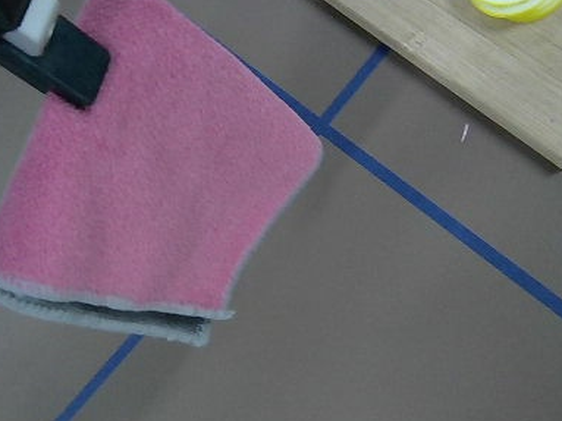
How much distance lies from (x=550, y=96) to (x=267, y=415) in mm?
303

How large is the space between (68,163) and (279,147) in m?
0.104

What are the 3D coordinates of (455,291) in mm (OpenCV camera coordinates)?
(122, 57, 475)

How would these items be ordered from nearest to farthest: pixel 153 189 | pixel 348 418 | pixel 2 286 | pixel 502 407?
pixel 2 286 → pixel 153 189 → pixel 502 407 → pixel 348 418

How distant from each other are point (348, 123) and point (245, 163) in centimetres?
24.8

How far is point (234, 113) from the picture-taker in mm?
289

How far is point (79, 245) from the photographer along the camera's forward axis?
0.251 m

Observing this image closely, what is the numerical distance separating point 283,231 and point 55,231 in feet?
0.978

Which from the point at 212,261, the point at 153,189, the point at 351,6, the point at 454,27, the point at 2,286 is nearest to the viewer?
the point at 2,286

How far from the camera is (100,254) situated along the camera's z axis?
26.0cm

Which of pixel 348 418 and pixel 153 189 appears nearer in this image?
pixel 153 189

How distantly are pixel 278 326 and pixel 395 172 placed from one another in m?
0.146

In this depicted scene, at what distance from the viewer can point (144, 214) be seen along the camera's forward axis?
0.273 m

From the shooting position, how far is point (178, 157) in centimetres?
27.8

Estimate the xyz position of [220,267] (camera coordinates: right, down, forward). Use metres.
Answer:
(-0.029, 0.027, 0.320)

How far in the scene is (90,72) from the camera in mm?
238

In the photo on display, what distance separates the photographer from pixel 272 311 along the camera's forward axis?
1.684ft

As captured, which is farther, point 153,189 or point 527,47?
point 527,47

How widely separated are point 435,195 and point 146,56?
299 millimetres

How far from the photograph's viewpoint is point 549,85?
48.2 cm

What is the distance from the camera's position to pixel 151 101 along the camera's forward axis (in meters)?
0.259

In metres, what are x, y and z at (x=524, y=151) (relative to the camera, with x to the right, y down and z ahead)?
(0.173, -0.041, 0.488)
